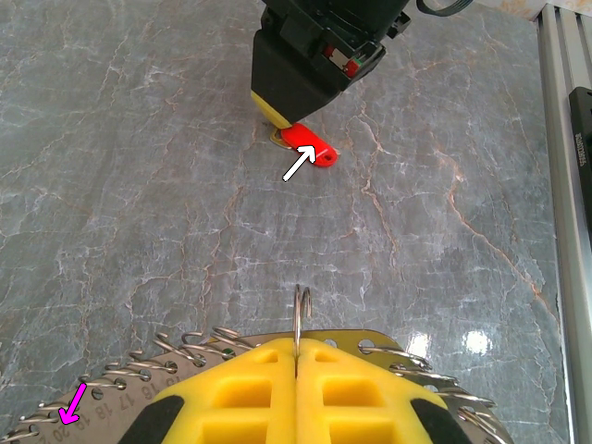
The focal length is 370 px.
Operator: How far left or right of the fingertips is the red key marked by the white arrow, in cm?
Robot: It's 1.0cm right.
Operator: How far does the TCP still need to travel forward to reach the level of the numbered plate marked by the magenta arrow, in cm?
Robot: 0.7cm.
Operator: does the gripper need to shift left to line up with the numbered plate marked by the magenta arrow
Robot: Yes
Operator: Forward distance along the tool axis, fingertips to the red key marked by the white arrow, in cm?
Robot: Approximately 19.2cm.
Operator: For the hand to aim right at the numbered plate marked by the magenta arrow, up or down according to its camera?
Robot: Down in the wrist-cam view.
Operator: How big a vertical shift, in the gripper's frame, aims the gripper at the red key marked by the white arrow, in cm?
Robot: 0.6cm up in the wrist view.
